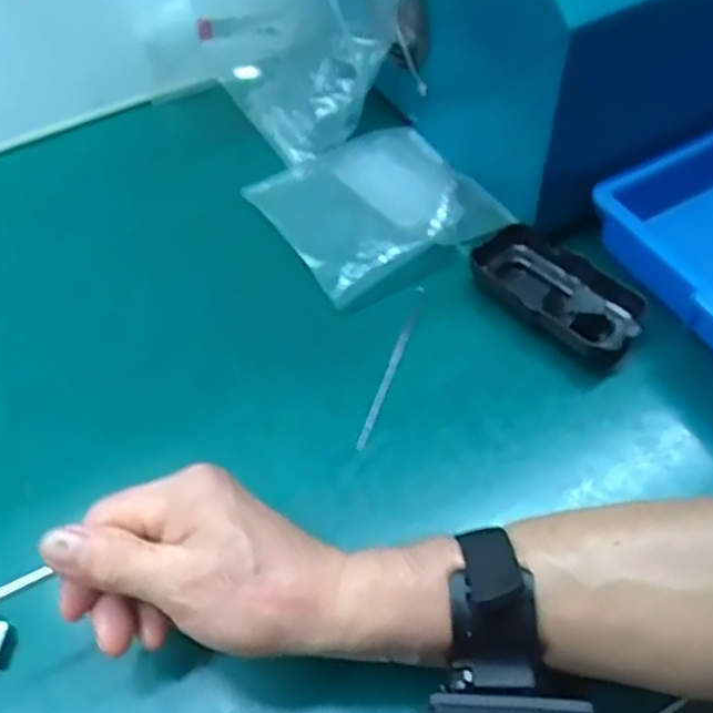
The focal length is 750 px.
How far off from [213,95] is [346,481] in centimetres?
35.5

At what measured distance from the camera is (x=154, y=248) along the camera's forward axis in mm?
541

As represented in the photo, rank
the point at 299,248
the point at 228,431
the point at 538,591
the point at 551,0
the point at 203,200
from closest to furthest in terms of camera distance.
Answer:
the point at 538,591
the point at 551,0
the point at 228,431
the point at 299,248
the point at 203,200

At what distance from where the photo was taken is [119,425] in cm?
45.8

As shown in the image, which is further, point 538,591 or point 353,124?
point 353,124

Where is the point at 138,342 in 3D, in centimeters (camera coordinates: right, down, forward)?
(-14.4, -0.9, 49.4)

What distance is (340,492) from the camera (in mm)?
416

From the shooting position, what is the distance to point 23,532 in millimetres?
408

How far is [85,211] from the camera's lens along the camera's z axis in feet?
1.849

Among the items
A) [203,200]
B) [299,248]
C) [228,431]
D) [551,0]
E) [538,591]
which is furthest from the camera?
[203,200]

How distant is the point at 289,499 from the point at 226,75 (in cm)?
37.4

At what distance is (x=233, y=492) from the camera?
1.084 feet

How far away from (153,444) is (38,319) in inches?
5.12

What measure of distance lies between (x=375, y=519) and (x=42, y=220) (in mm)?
344

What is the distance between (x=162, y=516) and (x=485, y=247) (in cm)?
27.4

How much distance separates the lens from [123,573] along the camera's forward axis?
0.313 m

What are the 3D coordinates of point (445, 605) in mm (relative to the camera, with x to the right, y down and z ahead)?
(37, 104, 312)

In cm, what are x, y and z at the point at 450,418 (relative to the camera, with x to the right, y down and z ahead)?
(5.5, 3.6, 43.7)

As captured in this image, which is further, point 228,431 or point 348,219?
point 348,219

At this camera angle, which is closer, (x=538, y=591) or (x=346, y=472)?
(x=538, y=591)

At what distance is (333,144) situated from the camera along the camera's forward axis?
56.0 cm

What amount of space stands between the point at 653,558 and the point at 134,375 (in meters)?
0.322

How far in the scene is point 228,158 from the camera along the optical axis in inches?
22.47
